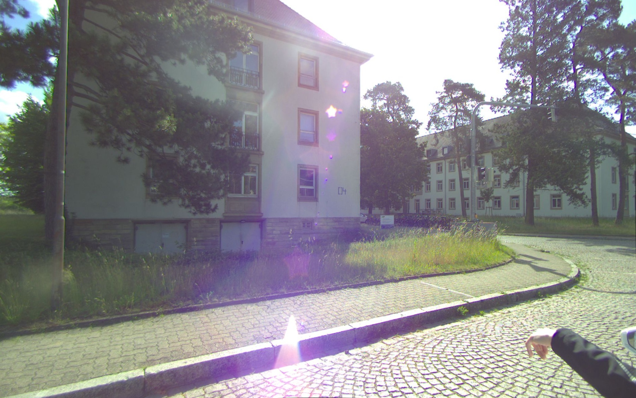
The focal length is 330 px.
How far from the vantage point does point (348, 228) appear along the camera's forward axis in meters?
22.5

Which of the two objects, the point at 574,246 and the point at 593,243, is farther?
the point at 593,243

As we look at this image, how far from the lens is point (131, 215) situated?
52.1 ft

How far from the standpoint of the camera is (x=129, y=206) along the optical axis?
52.0 ft

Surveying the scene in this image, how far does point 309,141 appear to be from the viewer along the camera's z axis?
20.9m

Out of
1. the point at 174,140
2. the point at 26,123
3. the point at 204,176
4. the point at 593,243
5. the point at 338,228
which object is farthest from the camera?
the point at 26,123

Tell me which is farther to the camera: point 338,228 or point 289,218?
point 338,228

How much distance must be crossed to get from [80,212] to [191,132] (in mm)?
9644

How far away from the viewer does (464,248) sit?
948cm

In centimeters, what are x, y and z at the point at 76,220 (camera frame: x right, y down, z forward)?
(-1102, 81, 1474)

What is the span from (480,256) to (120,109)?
31.4 ft

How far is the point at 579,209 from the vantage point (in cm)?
4516

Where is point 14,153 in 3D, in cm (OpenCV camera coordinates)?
(-3598, -543, 3832)

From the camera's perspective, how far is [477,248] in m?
9.85

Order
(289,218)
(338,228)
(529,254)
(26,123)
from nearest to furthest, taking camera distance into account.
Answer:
(529,254)
(289,218)
(338,228)
(26,123)

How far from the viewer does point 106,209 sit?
15.4 m

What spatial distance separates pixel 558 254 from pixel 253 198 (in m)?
14.6

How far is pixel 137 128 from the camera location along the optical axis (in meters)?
7.79

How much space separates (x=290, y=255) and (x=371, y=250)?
95.4 inches

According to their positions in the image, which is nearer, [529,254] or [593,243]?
[529,254]

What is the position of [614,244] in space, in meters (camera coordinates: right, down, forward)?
(12.80, 1.82, 14.18)

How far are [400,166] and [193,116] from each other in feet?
92.1

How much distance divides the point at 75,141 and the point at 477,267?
16950mm
